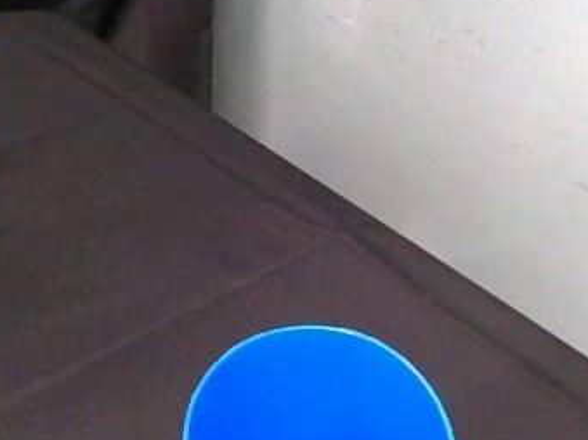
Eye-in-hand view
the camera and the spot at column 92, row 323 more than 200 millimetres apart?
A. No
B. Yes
B
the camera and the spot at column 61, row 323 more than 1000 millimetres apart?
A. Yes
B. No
B
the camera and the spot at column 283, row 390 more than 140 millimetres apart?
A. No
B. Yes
B
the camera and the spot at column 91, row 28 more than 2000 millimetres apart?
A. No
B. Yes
A
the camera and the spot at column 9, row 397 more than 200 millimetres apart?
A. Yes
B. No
A
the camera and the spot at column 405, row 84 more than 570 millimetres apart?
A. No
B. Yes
B
